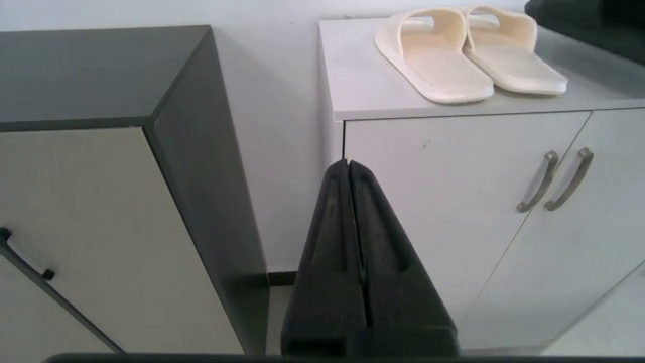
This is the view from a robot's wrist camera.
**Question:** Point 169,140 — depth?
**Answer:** 34.6 cm

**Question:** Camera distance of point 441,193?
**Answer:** 40.3 cm

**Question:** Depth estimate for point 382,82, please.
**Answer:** 36.5 cm

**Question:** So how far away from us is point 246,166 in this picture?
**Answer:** 68.8 cm

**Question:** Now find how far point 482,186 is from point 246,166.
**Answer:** 45.8 cm

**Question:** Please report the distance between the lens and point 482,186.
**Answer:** 39.7 cm

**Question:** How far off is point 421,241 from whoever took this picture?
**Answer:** 46.3 cm

